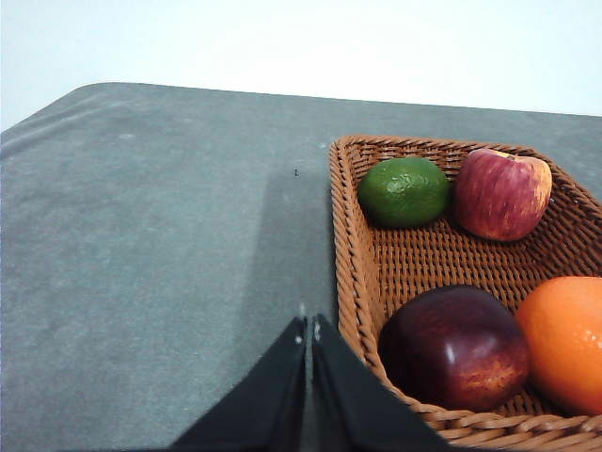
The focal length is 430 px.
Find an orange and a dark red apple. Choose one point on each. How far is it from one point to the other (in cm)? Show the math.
Orange: pixel (564, 342), depth ≈ 20.4 cm
Dark red apple: pixel (456, 346), depth ≈ 19.0 cm
Difference in the image plane ≈ 5.6 cm
Depth difference = 20.4 − 19.0 = 1.4 cm
Distance = √(difference in the image plane² + depth difference²) = √(5.6² + 1.4²) = 5.8 cm
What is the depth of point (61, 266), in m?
0.311
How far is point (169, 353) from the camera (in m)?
0.254
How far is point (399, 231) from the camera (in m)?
0.361
